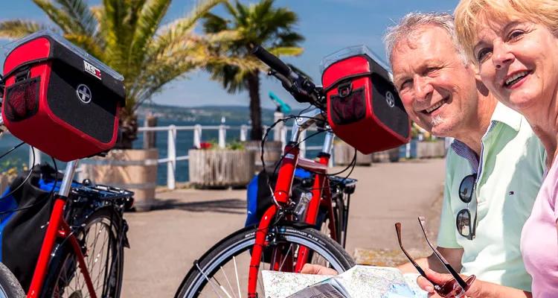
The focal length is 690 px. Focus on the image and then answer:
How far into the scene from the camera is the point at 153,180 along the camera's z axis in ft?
32.1

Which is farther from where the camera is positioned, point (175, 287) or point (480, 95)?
point (175, 287)

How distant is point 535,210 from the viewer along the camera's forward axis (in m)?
1.56

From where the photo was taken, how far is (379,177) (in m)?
15.4

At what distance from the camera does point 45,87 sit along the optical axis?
8.01 ft

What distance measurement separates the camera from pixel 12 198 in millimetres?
3123

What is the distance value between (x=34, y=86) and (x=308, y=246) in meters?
1.20

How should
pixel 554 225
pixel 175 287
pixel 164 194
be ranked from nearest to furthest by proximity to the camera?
pixel 554 225 → pixel 175 287 → pixel 164 194

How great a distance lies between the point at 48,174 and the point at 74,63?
34.2 inches

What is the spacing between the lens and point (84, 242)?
318 cm

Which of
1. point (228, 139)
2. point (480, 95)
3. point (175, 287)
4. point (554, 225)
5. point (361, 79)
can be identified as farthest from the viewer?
point (228, 139)

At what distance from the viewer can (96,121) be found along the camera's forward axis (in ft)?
8.63

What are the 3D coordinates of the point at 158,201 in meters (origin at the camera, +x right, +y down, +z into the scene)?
(-1.88, 0.81, 10.66)

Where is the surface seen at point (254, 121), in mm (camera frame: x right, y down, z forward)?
(-795, -890, 21922)

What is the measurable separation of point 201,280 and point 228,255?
153mm

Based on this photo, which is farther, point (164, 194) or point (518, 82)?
point (164, 194)

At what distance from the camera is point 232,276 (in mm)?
3623

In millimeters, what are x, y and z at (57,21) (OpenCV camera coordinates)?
(-3587, -2056, 11133)

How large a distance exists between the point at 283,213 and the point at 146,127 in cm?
950

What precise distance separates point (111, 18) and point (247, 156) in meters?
3.65

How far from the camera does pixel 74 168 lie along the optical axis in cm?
296

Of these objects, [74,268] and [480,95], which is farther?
[74,268]

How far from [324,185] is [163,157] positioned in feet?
241
